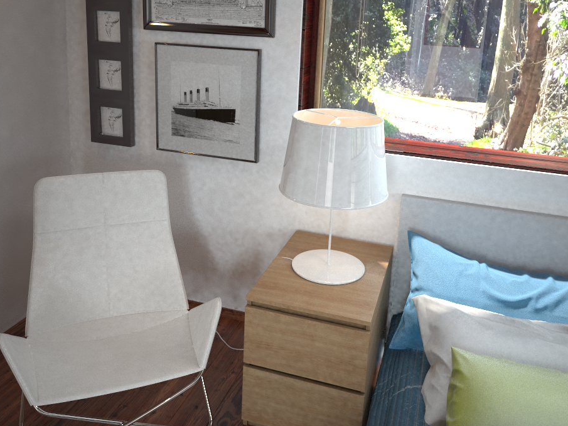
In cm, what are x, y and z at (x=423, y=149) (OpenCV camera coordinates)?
(59, -27, 231)

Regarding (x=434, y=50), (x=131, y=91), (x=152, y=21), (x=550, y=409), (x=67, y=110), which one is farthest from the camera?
(x=67, y=110)

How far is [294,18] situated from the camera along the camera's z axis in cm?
218

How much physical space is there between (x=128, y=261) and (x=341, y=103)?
3.65ft

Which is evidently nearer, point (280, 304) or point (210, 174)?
point (280, 304)

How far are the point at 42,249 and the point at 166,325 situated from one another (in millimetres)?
554

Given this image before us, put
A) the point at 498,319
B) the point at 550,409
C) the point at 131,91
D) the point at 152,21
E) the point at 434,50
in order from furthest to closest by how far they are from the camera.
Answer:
the point at 131,91 > the point at 152,21 > the point at 434,50 > the point at 498,319 > the point at 550,409

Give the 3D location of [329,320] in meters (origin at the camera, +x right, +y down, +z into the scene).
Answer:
(0.15, 0.35, 1.89)

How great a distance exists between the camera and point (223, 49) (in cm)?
228

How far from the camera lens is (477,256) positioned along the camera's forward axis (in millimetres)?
2258

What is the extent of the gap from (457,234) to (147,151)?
57.1 inches

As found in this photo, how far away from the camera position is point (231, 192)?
2.55 m

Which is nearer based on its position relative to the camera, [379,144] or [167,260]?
[379,144]

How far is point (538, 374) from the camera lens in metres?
1.65

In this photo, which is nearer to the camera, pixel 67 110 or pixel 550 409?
pixel 550 409

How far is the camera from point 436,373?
6.02ft

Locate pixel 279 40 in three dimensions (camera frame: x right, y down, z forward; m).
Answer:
(-0.02, -0.72, 2.24)

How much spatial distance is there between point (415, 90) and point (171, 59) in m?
1.08

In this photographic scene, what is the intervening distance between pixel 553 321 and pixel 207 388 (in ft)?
4.28

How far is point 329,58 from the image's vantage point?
2335 mm

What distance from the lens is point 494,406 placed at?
1594 mm

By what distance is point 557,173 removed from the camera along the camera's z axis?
82.8 inches

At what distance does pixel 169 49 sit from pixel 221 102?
0.33 meters
